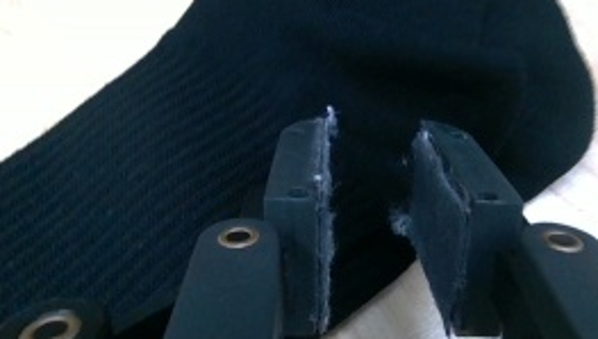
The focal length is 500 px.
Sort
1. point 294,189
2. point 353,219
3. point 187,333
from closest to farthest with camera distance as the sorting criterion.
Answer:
point 187,333 < point 294,189 < point 353,219

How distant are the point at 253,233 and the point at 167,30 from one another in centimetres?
9.5

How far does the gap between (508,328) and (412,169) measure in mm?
37

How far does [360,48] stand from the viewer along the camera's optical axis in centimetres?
11.9

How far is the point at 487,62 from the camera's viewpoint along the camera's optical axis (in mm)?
113

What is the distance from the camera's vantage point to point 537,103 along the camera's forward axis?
0.111 meters

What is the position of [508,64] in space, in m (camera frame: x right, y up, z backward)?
(0.049, 0.025, -0.113)

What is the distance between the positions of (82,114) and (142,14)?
0.038 metres

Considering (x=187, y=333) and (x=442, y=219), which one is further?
(x=442, y=219)

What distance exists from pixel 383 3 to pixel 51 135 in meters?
0.094

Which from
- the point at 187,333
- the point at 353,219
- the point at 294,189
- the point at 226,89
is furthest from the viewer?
the point at 226,89

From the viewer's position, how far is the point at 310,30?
126 mm

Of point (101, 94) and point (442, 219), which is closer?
point (442, 219)

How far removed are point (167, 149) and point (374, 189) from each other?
46 millimetres

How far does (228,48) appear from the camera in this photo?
0.128 meters

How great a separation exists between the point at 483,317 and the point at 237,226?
1.56 inches

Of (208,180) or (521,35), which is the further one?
(521,35)

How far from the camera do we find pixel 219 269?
0.212ft

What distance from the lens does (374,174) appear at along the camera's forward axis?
0.335 feet

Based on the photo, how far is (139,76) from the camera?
0.451ft

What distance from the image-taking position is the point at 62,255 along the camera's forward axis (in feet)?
0.327

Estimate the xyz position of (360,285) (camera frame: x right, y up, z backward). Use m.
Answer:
(0.013, -0.023, -0.101)

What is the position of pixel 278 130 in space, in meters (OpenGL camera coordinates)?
(-0.004, 0.009, -0.111)
